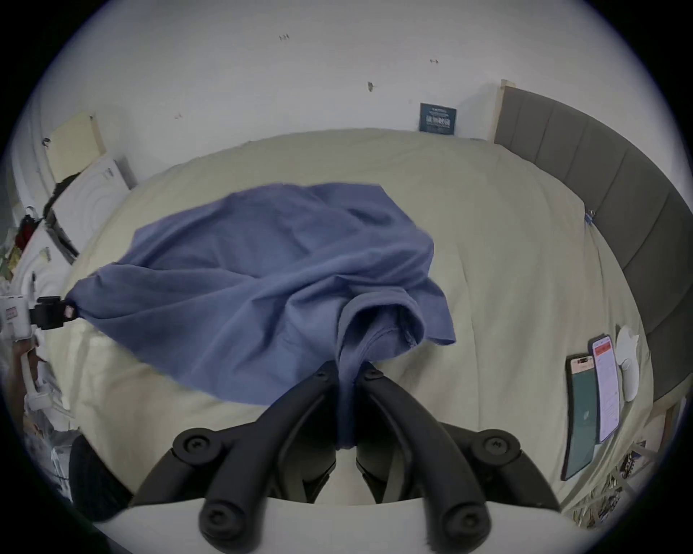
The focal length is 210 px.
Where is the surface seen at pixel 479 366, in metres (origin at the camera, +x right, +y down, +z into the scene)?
(0.127, 0.085, 0.157)

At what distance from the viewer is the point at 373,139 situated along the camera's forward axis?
1.820 feet

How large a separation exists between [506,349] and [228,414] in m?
0.278

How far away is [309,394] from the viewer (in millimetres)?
76

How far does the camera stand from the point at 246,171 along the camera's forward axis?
45.5cm

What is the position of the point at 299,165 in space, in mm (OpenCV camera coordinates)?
(-113, -264, 431)

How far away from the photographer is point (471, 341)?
0.173 metres

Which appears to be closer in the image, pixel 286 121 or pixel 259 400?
pixel 259 400

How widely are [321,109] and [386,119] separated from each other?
290mm

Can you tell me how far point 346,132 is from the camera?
638mm

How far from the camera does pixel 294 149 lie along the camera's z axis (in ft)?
1.745

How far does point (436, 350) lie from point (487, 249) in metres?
0.166

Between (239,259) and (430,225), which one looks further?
(430,225)

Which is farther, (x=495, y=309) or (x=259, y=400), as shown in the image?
(x=495, y=309)

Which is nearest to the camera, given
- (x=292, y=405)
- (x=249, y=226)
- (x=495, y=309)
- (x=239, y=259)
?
(x=292, y=405)

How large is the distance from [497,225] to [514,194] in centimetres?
15.9

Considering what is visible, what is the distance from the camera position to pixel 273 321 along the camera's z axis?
171 mm

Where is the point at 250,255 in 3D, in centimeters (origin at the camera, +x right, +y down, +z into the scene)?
(-11.5, -2.6, 22.8)

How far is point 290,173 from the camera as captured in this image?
0.408 meters

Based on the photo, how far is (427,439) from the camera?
4.6 centimetres

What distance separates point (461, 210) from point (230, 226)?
1.176ft

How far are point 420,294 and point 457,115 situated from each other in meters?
1.008

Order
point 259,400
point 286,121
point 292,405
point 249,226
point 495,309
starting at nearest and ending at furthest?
point 292,405, point 259,400, point 495,309, point 249,226, point 286,121
